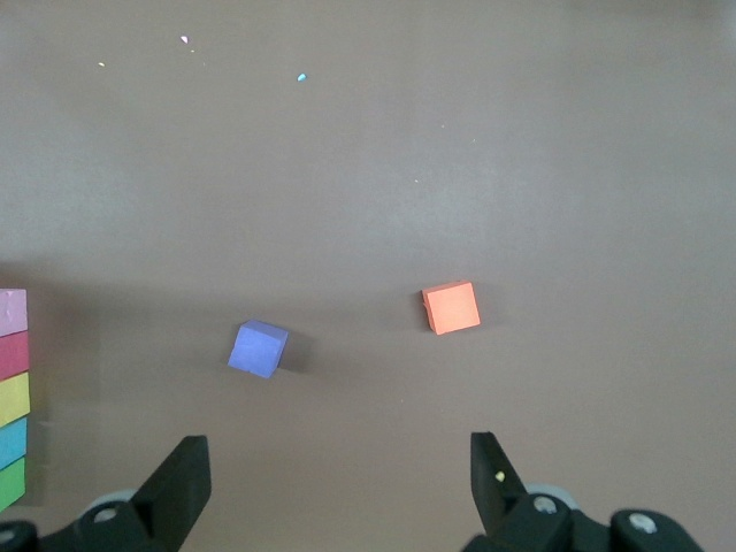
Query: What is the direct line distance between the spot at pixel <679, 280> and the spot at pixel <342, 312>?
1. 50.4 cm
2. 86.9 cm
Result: 1.
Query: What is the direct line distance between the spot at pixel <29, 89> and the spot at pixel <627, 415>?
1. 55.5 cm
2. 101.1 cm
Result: 2.
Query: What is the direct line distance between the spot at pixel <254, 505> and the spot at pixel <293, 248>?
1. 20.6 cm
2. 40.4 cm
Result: 2.
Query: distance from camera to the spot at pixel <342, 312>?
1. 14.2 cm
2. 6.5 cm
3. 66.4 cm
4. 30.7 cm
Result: 3.
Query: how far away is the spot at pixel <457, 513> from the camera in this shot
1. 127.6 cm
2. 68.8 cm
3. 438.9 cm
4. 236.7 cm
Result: 2.
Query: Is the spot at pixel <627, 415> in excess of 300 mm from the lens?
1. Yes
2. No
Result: 1.
